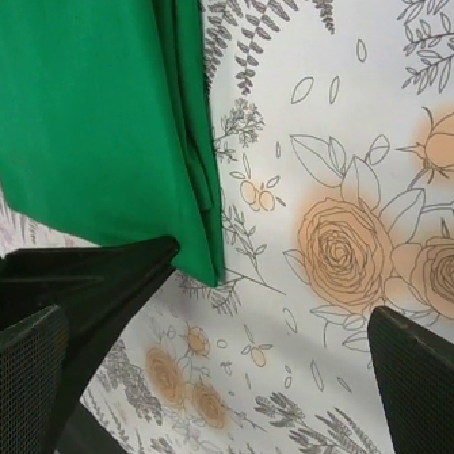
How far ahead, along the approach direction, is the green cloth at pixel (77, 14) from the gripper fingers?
145 millimetres
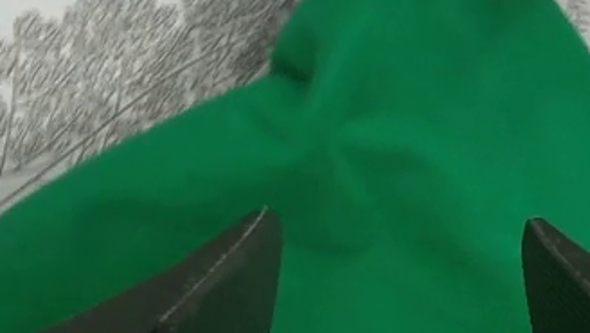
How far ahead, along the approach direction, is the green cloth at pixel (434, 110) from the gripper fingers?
82 millimetres
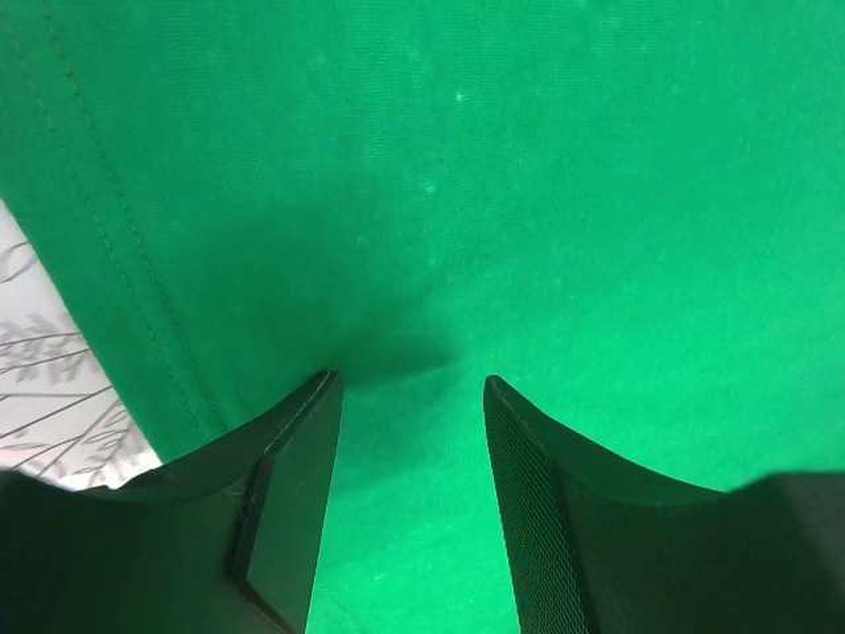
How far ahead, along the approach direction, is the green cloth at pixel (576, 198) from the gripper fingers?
39 millimetres
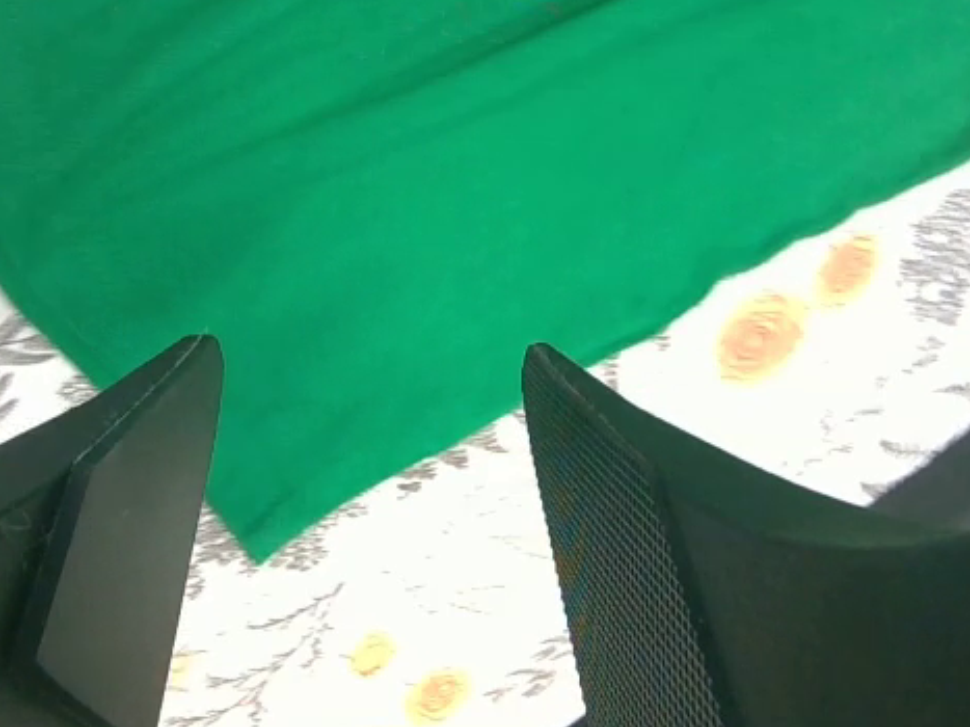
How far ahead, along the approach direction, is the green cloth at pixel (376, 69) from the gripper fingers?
89 millimetres
